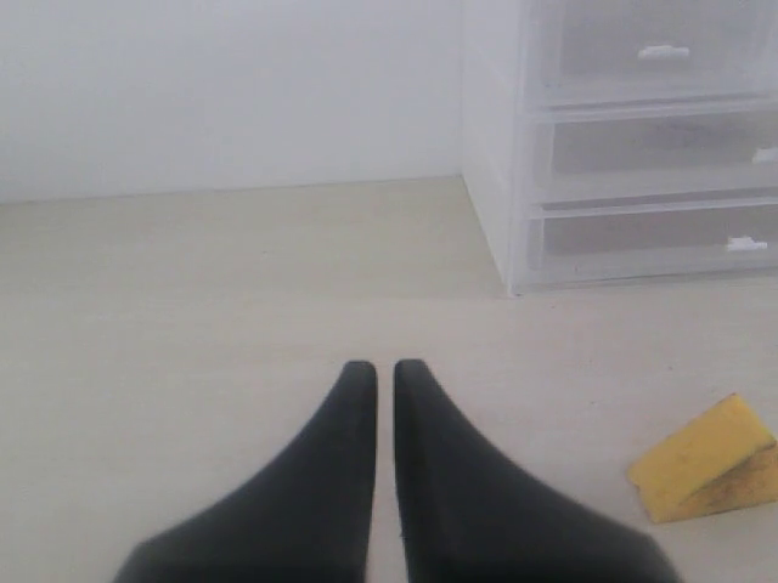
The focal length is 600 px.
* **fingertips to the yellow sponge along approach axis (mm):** 142
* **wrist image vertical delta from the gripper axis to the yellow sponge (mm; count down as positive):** +128
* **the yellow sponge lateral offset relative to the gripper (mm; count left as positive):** -156
